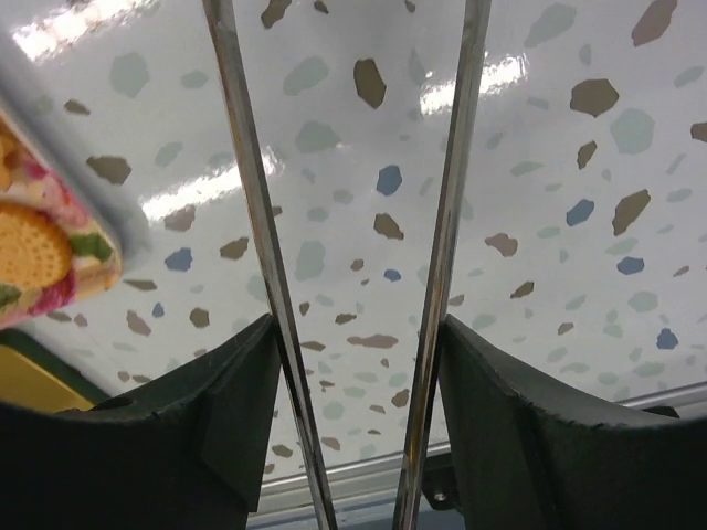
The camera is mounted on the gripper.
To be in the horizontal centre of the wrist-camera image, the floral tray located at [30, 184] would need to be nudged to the right.
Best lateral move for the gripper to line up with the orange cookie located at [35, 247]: left.
